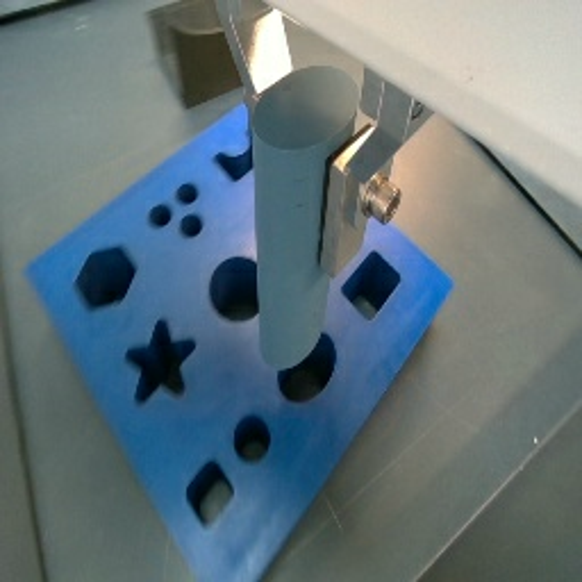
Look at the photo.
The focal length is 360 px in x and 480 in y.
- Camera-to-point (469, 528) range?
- Around 25 centimetres.
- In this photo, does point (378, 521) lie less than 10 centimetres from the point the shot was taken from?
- No.
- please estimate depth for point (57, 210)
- It's about 34 centimetres away.
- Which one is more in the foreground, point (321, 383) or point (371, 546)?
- point (371, 546)
